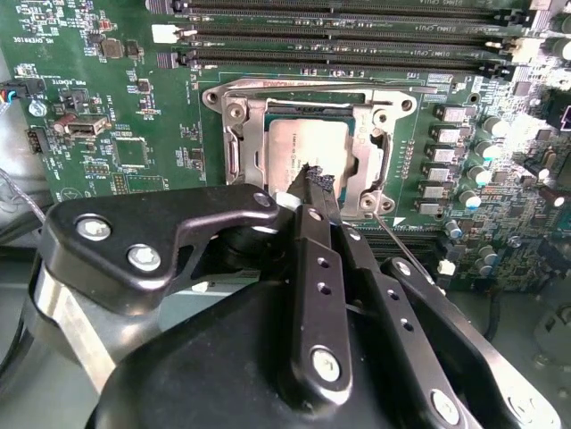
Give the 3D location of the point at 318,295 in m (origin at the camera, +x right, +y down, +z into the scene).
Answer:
(0.008, 0.019, 0.080)

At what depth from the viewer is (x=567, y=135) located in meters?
0.177

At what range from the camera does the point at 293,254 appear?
97 millimetres

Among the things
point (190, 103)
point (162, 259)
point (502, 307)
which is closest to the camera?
point (162, 259)

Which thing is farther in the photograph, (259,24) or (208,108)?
(208,108)

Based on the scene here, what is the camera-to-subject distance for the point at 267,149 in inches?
6.96

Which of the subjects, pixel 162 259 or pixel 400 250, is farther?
pixel 400 250

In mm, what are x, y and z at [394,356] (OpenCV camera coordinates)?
(23, 30, 74)

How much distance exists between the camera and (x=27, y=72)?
0.165 metres

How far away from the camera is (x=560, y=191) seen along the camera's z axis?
0.613 ft

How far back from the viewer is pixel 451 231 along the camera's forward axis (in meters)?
0.199

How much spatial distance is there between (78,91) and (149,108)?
0.034 metres

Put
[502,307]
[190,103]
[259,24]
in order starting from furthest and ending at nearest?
[502,307] > [190,103] > [259,24]

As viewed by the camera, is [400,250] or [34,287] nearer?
[34,287]

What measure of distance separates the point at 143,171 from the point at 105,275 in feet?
0.450

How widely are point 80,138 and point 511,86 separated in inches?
8.48

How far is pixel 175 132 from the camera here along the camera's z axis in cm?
17.9

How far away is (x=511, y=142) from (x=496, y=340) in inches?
4.42

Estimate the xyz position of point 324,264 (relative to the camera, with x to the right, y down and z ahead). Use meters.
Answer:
(0.011, 0.014, 0.095)

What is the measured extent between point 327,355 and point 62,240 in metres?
0.054

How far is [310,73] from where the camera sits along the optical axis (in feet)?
0.532

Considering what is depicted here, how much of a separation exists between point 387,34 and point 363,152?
5.2 centimetres

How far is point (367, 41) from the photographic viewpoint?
0.153 m
